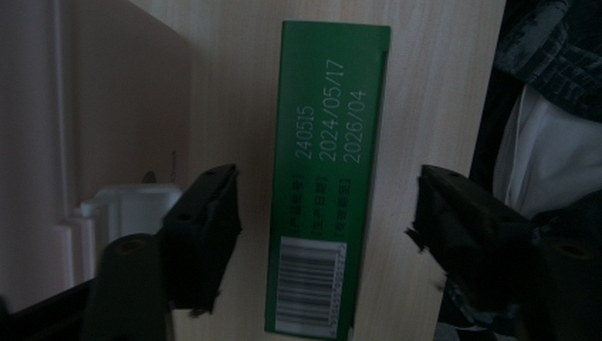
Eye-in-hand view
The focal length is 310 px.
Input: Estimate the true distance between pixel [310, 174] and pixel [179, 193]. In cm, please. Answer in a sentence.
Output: The real-world distance between pixel [310, 174] and pixel [179, 193] is approximately 7 cm.
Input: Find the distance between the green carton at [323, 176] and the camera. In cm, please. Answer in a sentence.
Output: The camera sees the green carton at [323, 176] at a depth of 9 cm.
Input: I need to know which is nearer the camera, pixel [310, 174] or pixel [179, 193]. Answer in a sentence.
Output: In the comparison between pixel [310, 174] and pixel [179, 193], the closer to the camera is pixel [310, 174].
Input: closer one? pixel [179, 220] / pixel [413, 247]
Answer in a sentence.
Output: For pixel [179, 220] versus pixel [413, 247], closer to the camera is pixel [179, 220].
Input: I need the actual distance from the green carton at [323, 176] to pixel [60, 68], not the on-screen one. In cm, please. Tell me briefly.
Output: Straight-line distance, the green carton at [323, 176] to pixel [60, 68]: 9 cm.
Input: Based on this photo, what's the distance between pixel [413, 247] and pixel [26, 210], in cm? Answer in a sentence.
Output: A string stretched from pixel [413, 247] to pixel [26, 210] would measure 23 cm.
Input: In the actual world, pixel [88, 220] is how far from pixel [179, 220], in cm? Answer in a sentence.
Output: The segment joining pixel [88, 220] and pixel [179, 220] has a length of 6 cm.
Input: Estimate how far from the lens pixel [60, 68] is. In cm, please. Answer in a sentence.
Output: Pixel [60, 68] appears at a camera distance of 10 cm.
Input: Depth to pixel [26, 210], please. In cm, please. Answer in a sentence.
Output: Pixel [26, 210] is at a depth of 9 cm.
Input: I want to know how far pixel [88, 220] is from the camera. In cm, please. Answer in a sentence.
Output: The distance between the camera and pixel [88, 220] comes out to 11 cm.
